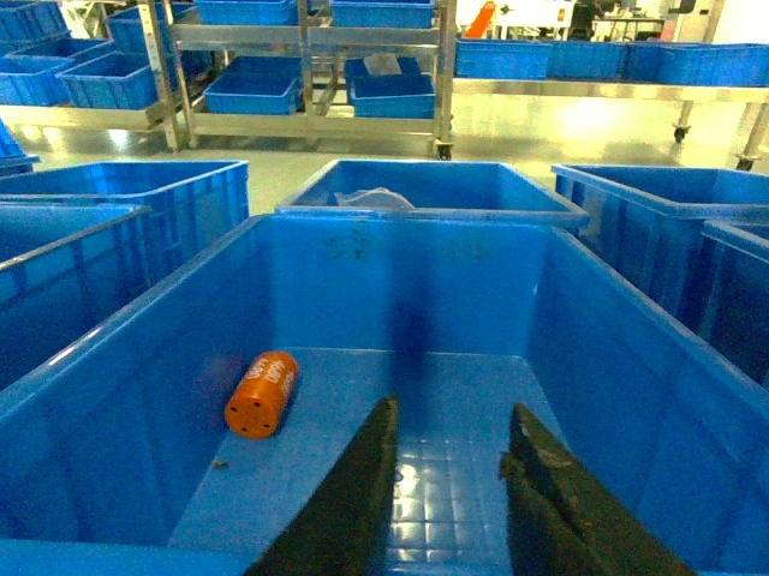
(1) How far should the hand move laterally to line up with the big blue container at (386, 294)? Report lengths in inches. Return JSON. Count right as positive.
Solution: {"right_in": -0.9}
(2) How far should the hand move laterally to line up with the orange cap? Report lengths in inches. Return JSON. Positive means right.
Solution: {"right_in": -4.9}
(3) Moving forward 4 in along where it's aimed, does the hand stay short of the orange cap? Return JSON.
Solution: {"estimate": true}
